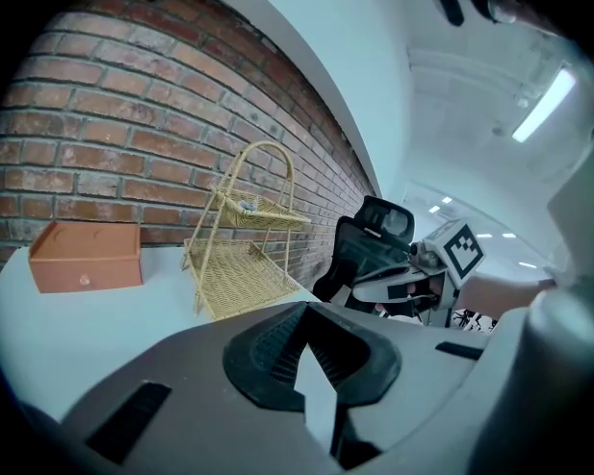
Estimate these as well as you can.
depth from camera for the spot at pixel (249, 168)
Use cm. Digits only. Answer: 45
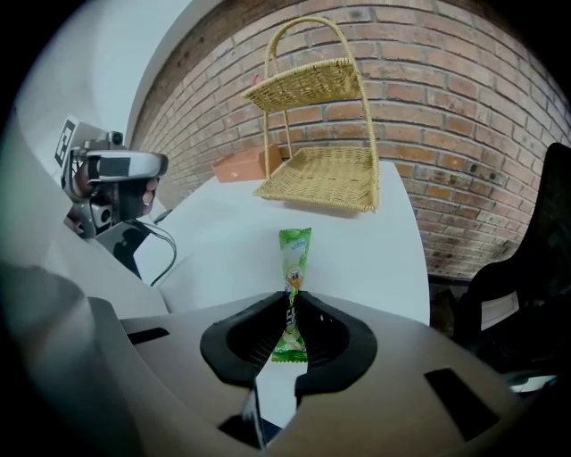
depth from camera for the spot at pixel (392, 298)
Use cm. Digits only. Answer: 13
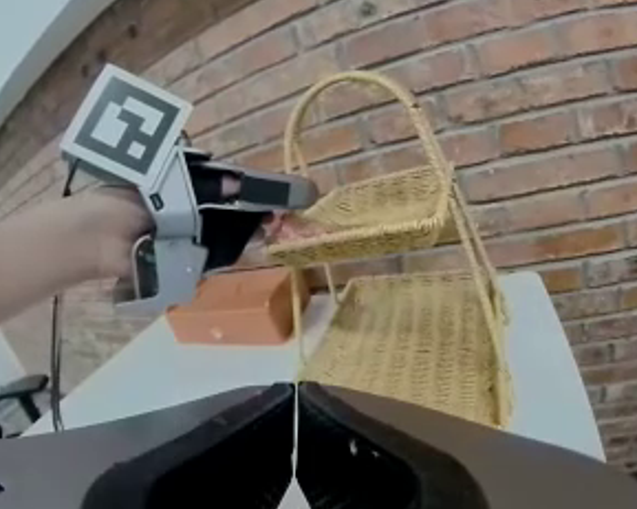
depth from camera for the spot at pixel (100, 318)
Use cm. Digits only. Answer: 104
